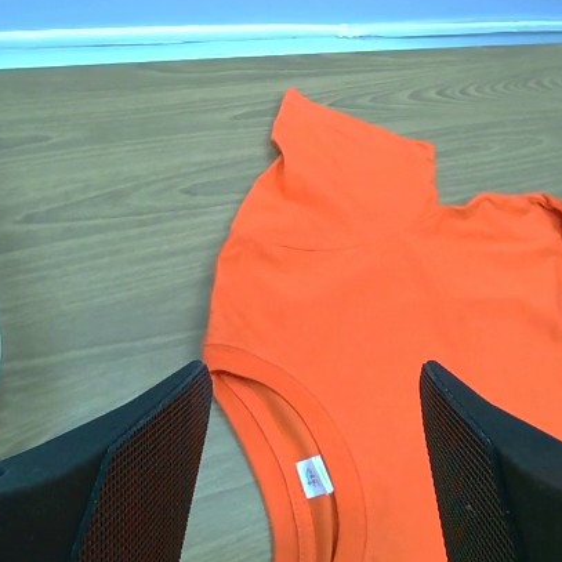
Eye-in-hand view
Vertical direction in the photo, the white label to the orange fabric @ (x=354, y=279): up.
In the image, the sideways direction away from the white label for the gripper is right.
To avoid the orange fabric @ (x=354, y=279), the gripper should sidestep left.
